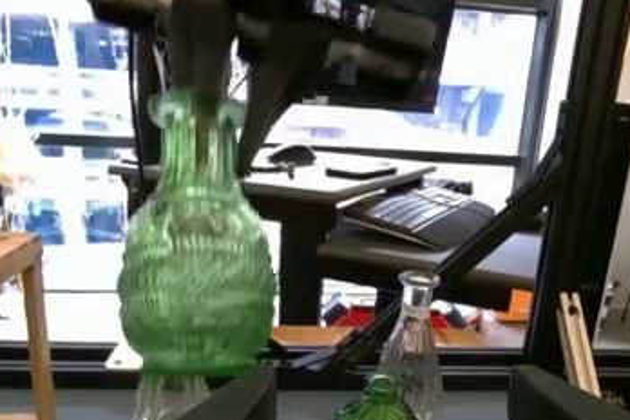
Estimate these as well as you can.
| range to the tall green vase @ (196, 281) | 10.2 inches. |
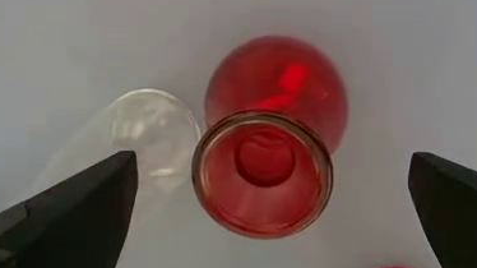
| range to the red vase @ (262, 77) | 7.7 inches. |
